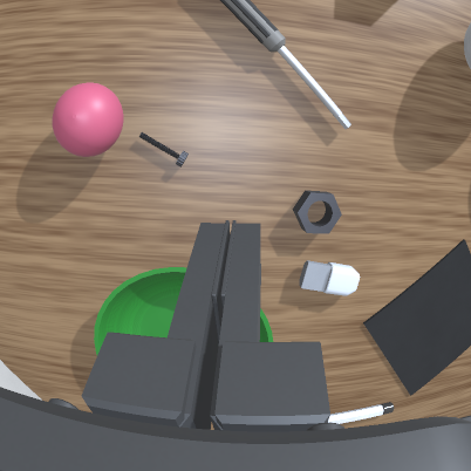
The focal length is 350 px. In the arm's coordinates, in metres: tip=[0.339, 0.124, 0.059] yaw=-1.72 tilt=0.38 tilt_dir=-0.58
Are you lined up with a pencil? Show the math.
Pencil: at (361, 414)
Spot straight below the gripper: (219, 196)
Error right in the image ≈ 0.112 m
Error up in the image ≈ -0.191 m
Image right, in the arm's axes = (cos(yaw), sin(yaw)) = (cos(-1.72), sin(-1.72)) = (-0.149, -0.989)
Image up, in the arm's axes = (-sin(yaw), cos(yaw)) = (0.989, -0.149)
Move = error right × image right + error up × image up = 0.112 × (-0.149, -0.989) + (-0.191) × (0.989, -0.149) = (-0.206, -0.082) m
New position = tip + move = (0.339, 0.124) + (-0.206, -0.082) = (0.133, 0.042) m
Distance to move = √((-0.206)² + (-0.082)²) = 0.222 m
Lined up (within 0.02 m)? 0.222 ≥ 0.02, so no
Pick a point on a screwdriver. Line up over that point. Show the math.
Screwdriver: at (263, 29)
Spot straight below the gripper: (219, 196)
Error right in the image ≈ 0.024 m
Error up in the image ≈ 0.104 m
Image right, in the arm's axes = (cos(yaw), sin(yaw)) = (cos(-1.72), sin(-1.72)) = (-0.149, -0.989)
Image up, in the arm's axes = (-sin(yaw), cos(yaw)) = (0.989, -0.149)
Move = error right × image right + error up × image up = 0.024 × (-0.149, -0.989) + 0.104 × (0.989, -0.149) = (0.099, -0.039) m
New position = tip + move = (0.339, 0.124) + (0.099, -0.039) = (0.438, 0.085) m
Distance to move = √(0.099² + (-0.039)²) = 0.106 m
Lined up already (within 0.02 m)? 0.106 ≥ 0.02, so no
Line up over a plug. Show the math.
Plug: at (329, 278)
Spot straight below the gripper: (219, 196)
Error right in the image ≈ 0.070 m
Error up in the image ≈ -0.054 m
Image right, in the arm's axes = (cos(yaw), sin(yaw)) = (cos(-1.72), sin(-1.72)) = (-0.149, -0.989)
Image up, in the arm's axes = (-sin(yaw), cos(yaw)) = (0.989, -0.149)
Move = error right × image right + error up × image up = 0.070 × (-0.149, -0.989) + (-0.054) × (0.989, -0.149) = (-0.064, -0.061) m
New position = tip + move = (0.339, 0.124) + (-0.064, -0.061) = (0.275, 0.063) m
Distance to move = √((-0.064)² + (-0.061)²) = 0.088 m
Lined up already (within 0.02 m)? 0.088 ≥ 0.02, so no
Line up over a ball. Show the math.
Ball: at (87, 120)
Spot straight below the gripper: (219, 196)
Error right in the image ≈ -0.071 m
Error up in the image ≈ 0.046 m
Image right, in the arm's axes = (cos(yaw), sin(yaw)) = (cos(-1.72), sin(-1.72)) = (-0.149, -0.989)
Image up, in the arm's axes = (-sin(yaw), cos(yaw)) = (0.989, -0.149)
Move = error right × image right + error up × image up = -0.071 × (-0.149, -0.989) + 0.046 × (0.989, -0.149) = (0.056, 0.063) m
New position = tip + move = (0.339, 0.124) + (0.056, 0.063) = (0.395, 0.187) m
Distance to move = √(0.056² + 0.063²) = 0.084 m
Lined up already (within 0.02 m)? 0.084 ≥ 0.02, so no
